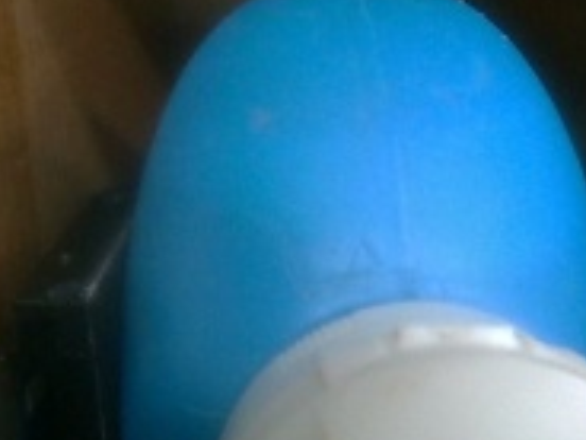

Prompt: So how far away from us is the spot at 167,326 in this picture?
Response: 77mm

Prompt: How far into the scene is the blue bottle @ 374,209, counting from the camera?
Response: 74mm

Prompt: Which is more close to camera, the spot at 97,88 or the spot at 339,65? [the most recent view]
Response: the spot at 339,65

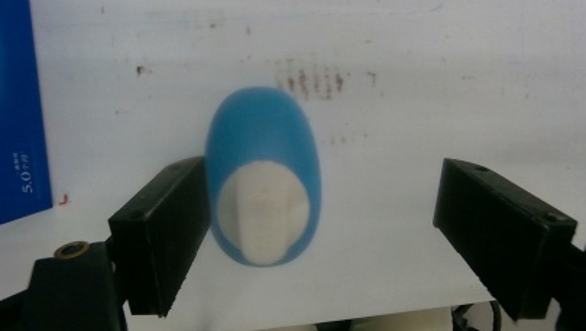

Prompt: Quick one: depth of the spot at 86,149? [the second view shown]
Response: 278mm

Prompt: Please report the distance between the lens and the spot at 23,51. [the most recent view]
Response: 252mm

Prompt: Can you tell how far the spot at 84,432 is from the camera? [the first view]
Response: 77mm

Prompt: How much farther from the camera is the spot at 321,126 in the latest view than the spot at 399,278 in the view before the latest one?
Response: 226mm

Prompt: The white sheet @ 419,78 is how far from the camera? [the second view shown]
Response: 303mm

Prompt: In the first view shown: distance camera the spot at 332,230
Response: 74mm

